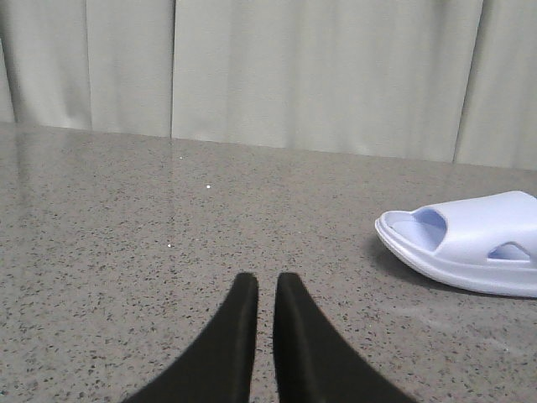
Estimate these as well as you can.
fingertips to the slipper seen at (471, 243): 22.8 centimetres
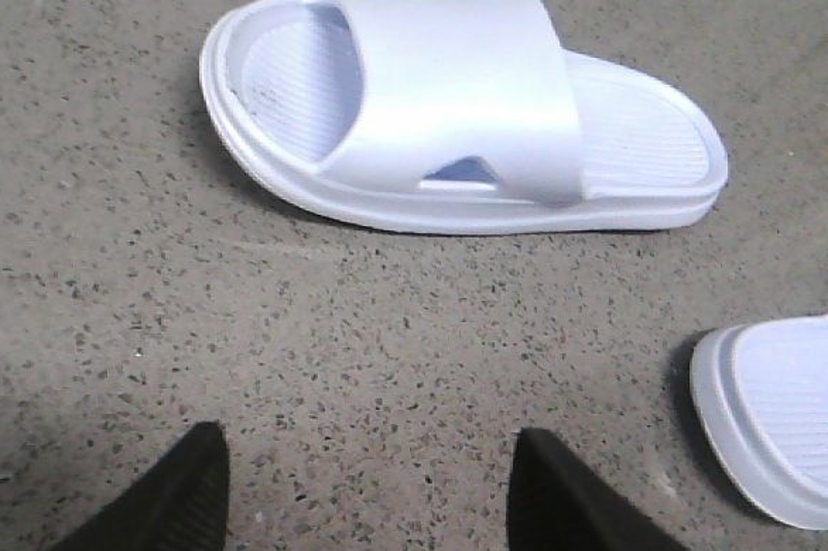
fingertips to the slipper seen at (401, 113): 13.8 centimetres
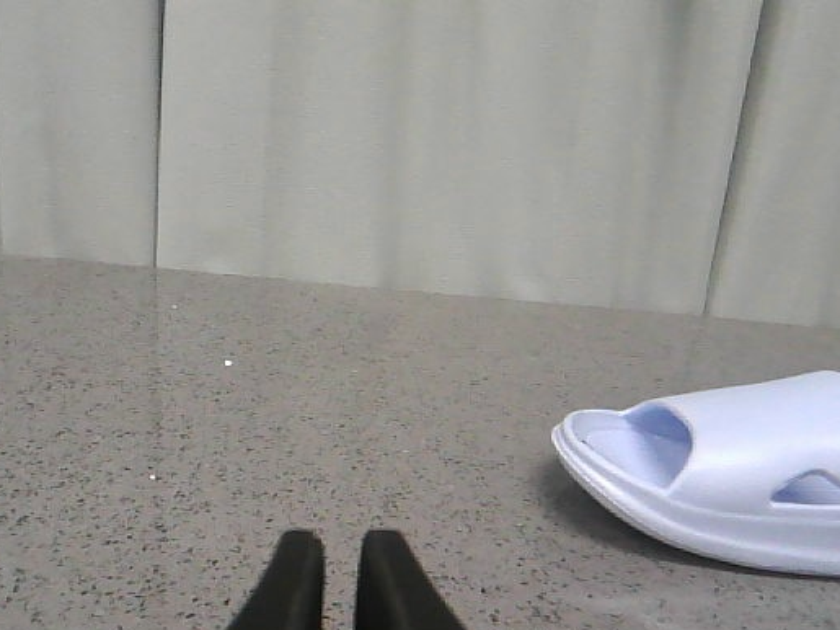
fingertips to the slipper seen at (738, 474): 22.8 centimetres
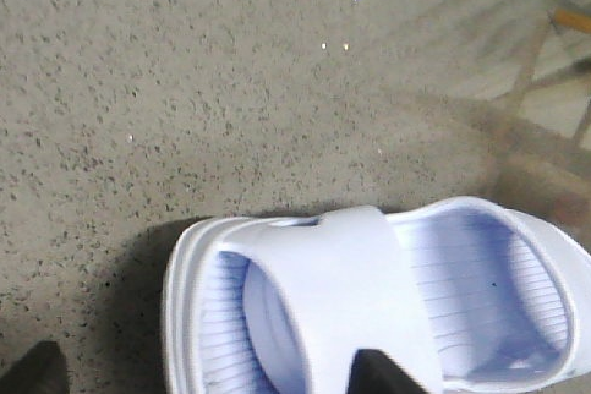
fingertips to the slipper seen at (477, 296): 24.0 centimetres
